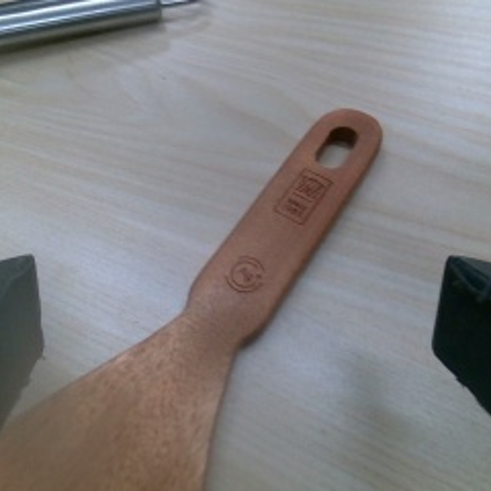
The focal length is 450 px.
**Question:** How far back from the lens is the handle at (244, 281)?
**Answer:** Close to 13 centimeters.

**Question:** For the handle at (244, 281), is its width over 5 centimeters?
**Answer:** no

